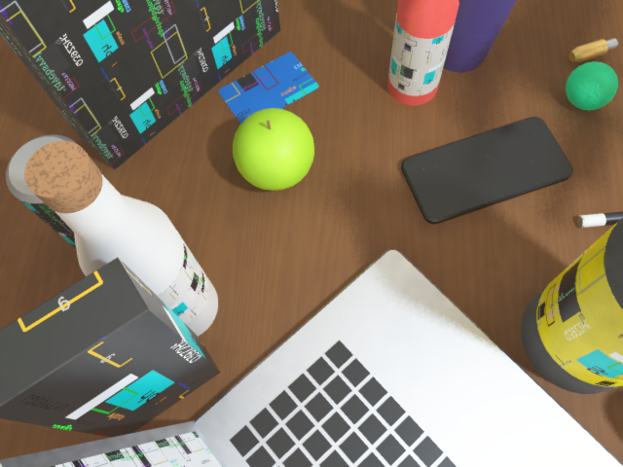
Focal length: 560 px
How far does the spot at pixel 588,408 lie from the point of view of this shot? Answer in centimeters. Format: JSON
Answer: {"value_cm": 42.8}
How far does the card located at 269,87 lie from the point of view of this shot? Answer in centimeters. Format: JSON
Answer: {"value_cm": 55.7}
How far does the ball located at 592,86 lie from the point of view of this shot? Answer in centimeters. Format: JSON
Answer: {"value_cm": 49.8}
